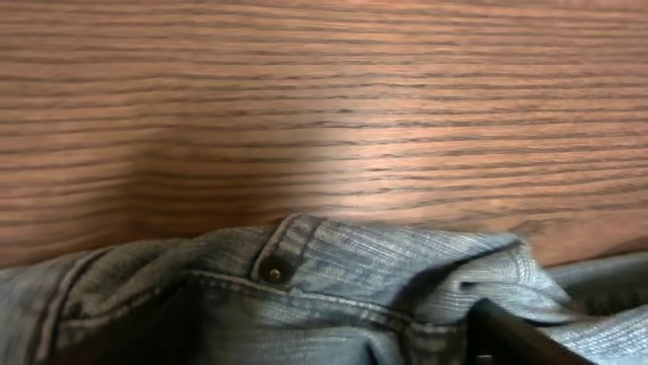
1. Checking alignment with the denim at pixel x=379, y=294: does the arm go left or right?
I'm going with right.
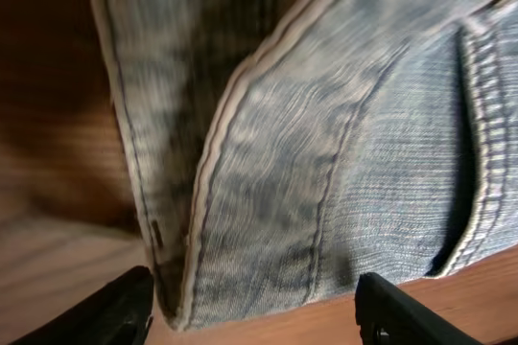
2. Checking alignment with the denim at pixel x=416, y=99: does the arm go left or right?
I'm going with right.
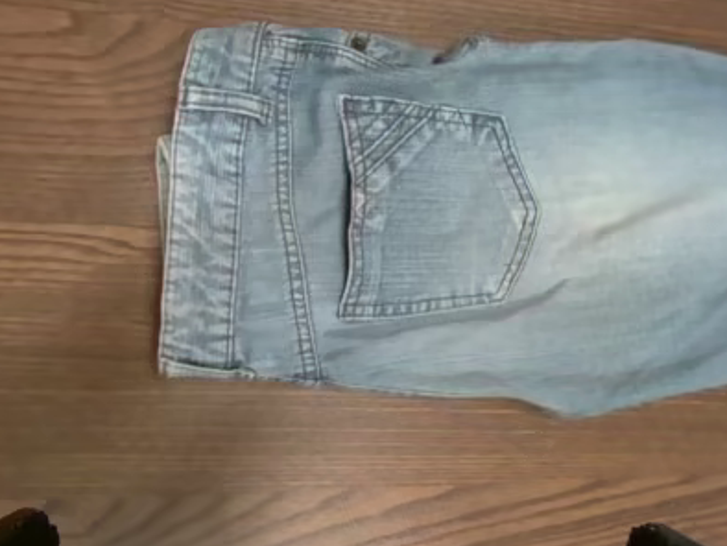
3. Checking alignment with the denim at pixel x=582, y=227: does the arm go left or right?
I'm going with right.
